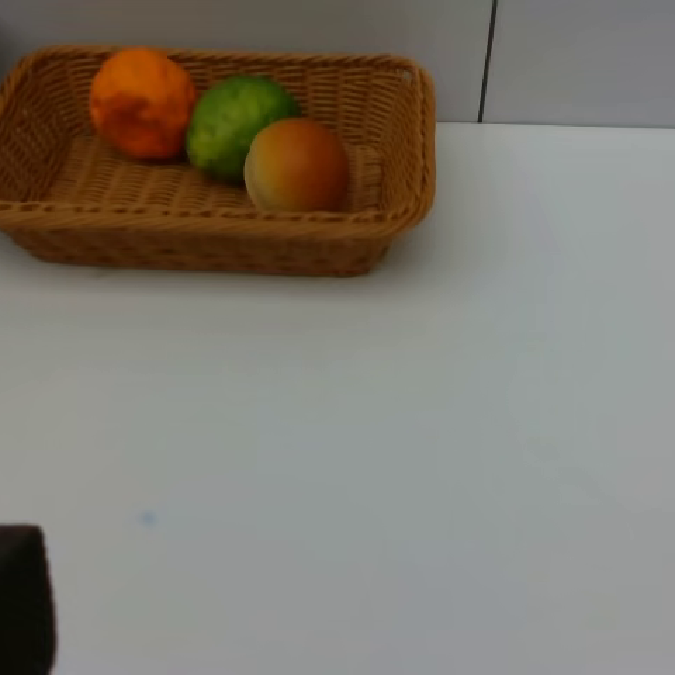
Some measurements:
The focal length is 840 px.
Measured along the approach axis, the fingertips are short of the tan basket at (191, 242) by 16.1 inches.
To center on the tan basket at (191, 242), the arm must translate left.
